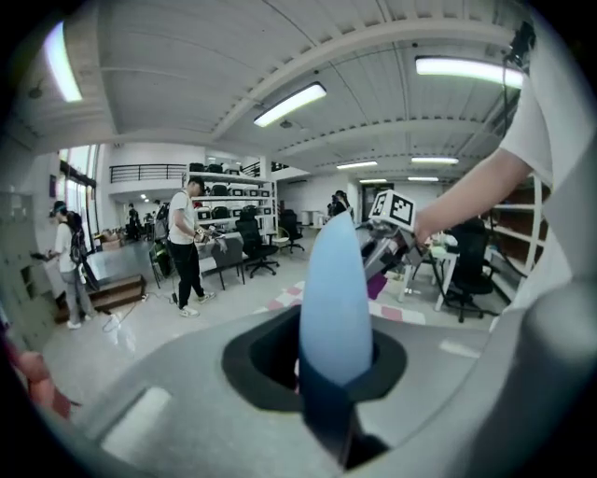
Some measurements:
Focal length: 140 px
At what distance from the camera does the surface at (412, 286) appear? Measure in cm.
189.3
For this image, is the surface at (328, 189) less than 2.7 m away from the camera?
nope
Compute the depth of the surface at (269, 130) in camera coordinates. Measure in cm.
270.8
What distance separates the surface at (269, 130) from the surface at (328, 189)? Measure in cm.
343.0
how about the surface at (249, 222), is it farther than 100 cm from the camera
yep
